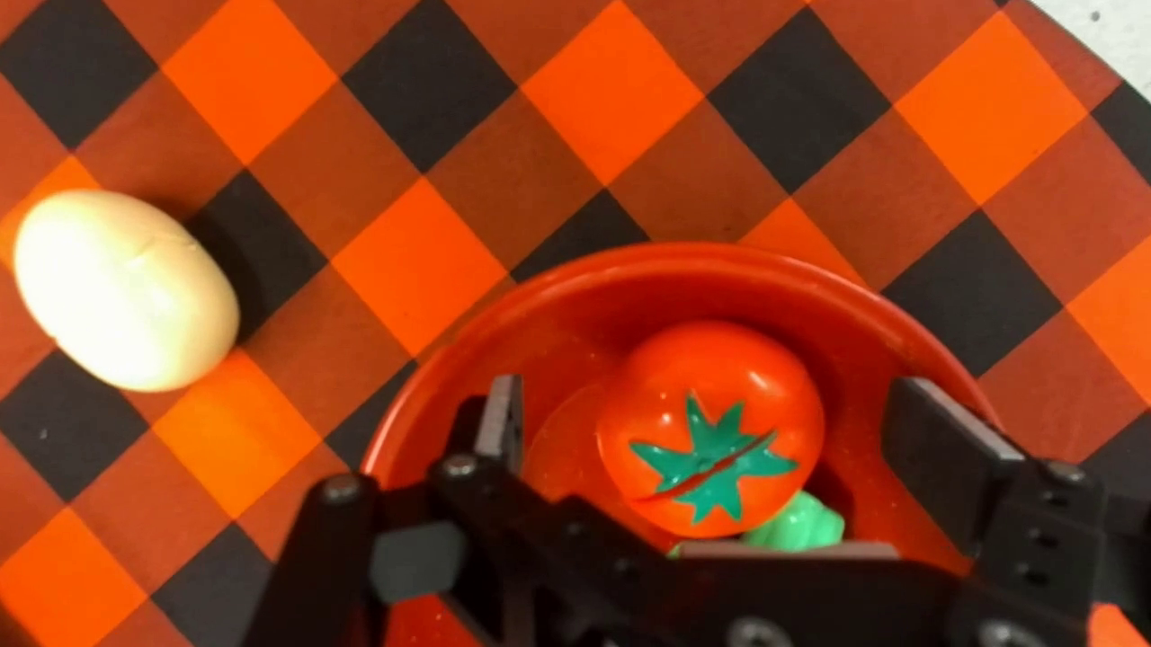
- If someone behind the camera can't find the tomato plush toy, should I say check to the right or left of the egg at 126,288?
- right
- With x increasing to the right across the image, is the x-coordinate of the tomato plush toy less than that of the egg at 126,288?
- no
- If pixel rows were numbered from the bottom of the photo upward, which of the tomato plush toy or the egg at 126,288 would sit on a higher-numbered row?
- the egg
